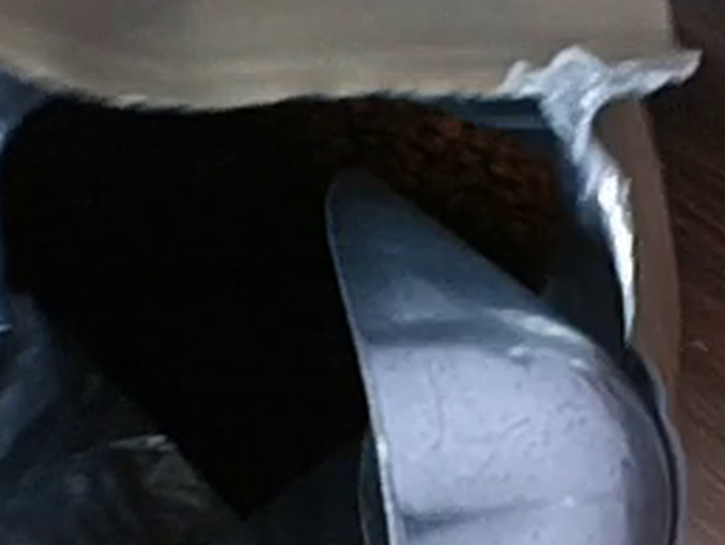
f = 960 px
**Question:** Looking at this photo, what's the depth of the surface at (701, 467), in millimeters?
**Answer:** 344

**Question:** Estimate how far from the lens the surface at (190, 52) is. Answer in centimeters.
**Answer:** 12.7

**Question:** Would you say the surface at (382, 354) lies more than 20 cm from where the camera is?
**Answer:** no

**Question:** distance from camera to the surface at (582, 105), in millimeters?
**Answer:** 113

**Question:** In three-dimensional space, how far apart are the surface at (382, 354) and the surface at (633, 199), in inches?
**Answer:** 1.6

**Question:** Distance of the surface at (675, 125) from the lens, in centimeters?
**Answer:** 36.9

